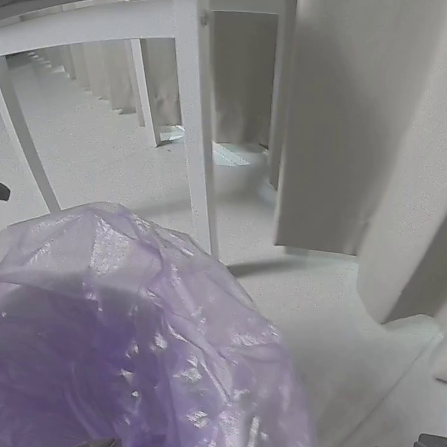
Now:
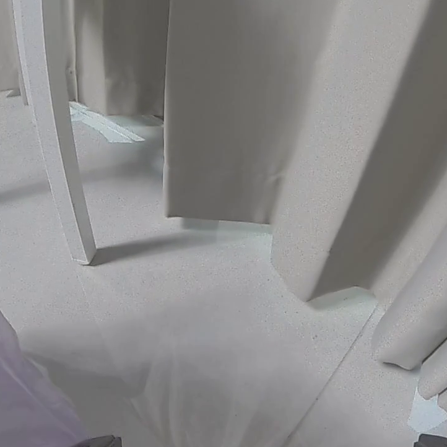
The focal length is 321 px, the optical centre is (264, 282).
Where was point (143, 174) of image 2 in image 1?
[252, 202]
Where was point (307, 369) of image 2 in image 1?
[377, 376]
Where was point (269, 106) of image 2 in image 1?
[363, 168]
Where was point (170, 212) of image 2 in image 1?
[277, 241]
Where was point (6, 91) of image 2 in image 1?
[118, 109]
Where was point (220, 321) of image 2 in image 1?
[314, 333]
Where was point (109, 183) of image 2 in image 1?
[224, 208]
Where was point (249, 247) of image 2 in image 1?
[339, 273]
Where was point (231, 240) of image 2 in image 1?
[325, 266]
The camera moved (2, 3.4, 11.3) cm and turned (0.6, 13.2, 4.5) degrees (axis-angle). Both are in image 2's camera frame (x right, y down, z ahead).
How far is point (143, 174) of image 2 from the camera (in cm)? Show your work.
Match in image 1: (252, 202)
Lens distortion: too large to triangulate
Depth by eye ~ 52.5 cm
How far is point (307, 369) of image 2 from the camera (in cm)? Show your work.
Match in image 1: (377, 376)
Lens distortion: too large to triangulate
Depth by eye ~ 34.0 cm
